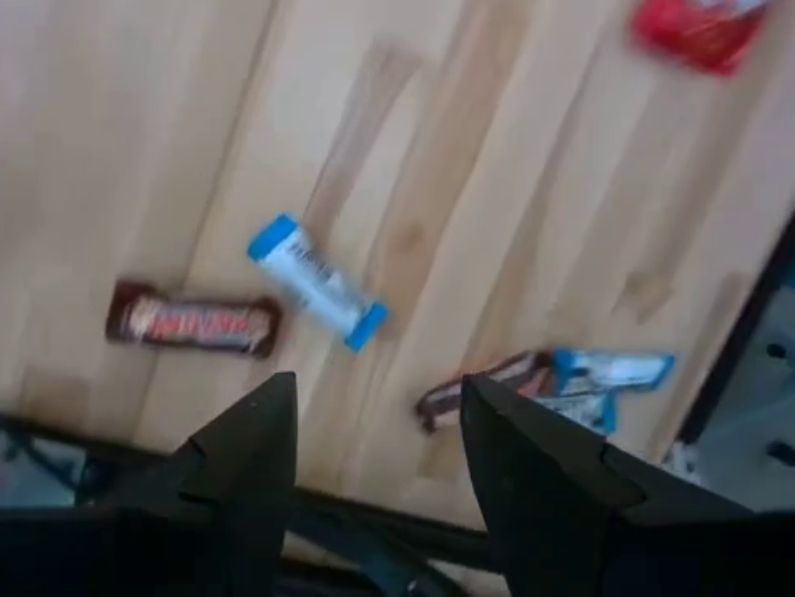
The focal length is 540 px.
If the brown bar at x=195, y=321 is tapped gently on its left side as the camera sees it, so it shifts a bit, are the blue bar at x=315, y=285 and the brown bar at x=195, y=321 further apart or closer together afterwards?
Closer together
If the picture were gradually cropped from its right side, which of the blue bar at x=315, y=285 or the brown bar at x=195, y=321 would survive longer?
The brown bar
